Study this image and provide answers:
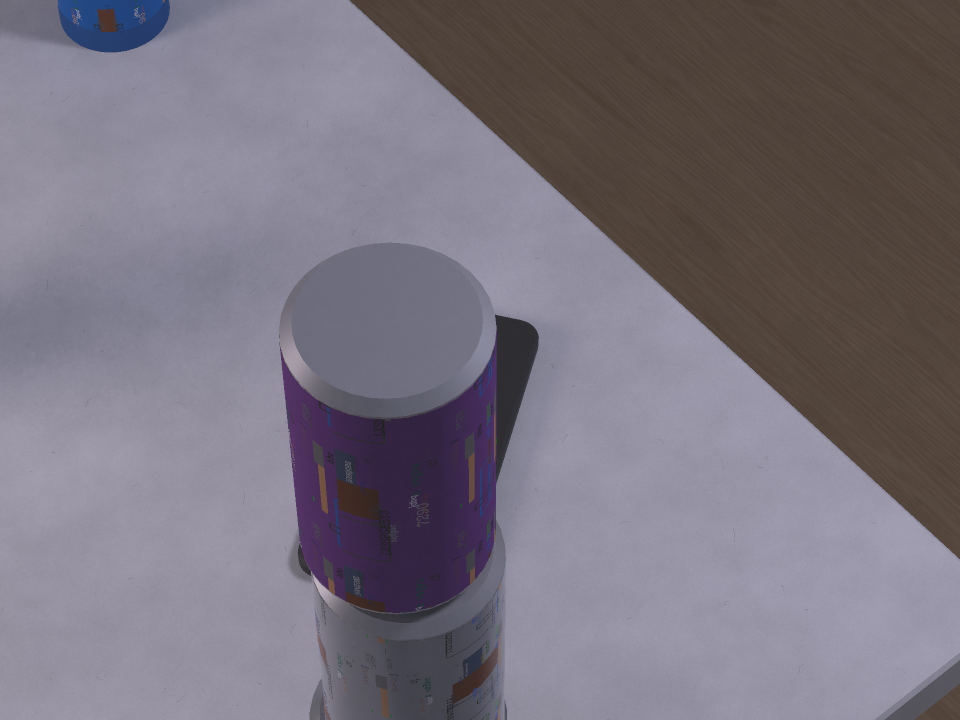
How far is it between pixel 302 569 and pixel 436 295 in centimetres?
37.7

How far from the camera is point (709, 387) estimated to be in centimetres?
126.4

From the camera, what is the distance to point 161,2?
138.0 centimetres

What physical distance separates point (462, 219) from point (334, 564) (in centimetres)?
43.5

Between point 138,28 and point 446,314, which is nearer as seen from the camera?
point 446,314

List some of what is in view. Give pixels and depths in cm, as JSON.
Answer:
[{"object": "can", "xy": [392, 425], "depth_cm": 83.3}]

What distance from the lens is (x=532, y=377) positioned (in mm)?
1268

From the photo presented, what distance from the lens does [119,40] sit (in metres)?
1.38

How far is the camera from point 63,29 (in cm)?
139.3

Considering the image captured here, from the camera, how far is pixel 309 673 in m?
1.18

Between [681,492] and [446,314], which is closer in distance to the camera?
[446,314]

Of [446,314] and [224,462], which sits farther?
[224,462]

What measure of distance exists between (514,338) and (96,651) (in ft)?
0.78

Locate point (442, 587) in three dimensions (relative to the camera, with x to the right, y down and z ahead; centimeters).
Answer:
(-1.2, 7.4, 91.6)

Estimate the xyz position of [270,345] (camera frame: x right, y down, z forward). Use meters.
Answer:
(-0.096, -0.007, 1.279)

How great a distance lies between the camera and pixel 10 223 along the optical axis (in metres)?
1.32

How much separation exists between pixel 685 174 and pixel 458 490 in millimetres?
1645

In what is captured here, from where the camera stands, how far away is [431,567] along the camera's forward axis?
0.90 meters
